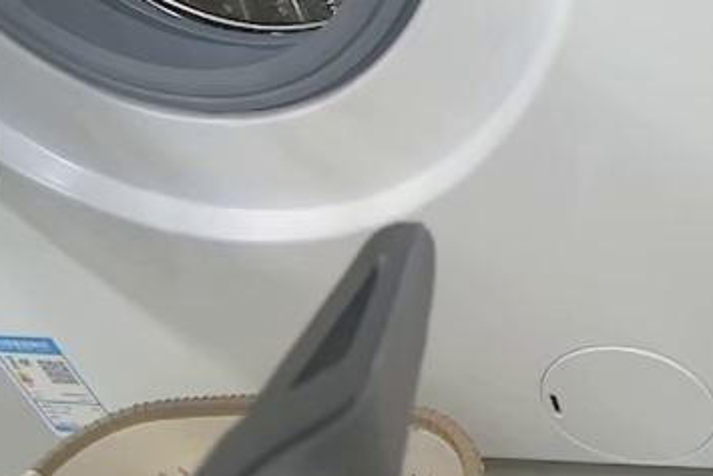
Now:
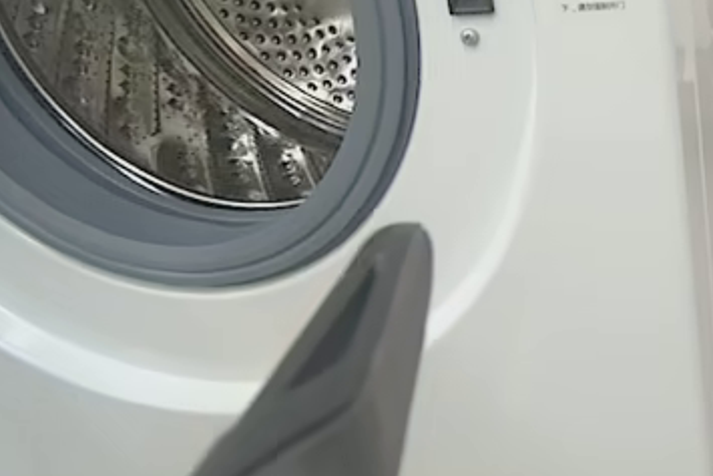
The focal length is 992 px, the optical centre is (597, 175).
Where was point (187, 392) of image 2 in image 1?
[235, 221]
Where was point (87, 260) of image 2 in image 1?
[124, 92]
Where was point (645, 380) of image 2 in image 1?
out of view
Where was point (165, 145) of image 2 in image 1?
out of view
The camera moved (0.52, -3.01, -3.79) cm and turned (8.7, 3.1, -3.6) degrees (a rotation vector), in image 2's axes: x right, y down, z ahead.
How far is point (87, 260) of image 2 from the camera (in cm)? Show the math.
In image 1: (124, 92)
Lens distortion: small
Without the rotation = (124, 92) rotated by (-8.7, -3.1, 3.6) degrees = (60, 211)
Shift in y = 211 - 260 = -49 px
Pixels from centre = 211 - 175 = 36 px
Depth = (focal length * move down - pixels from centre * move ahead) / shift = (992 * (-3.01) - 36 * (-3.79)) / (-49) = (-2985.92 - (-136.44)) / (-49) = -2849.48 / (-49) = 58.2 cm
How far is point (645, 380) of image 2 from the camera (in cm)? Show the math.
In image 1: out of view, so can't triangulate
Depth ≈ 51.7 cm
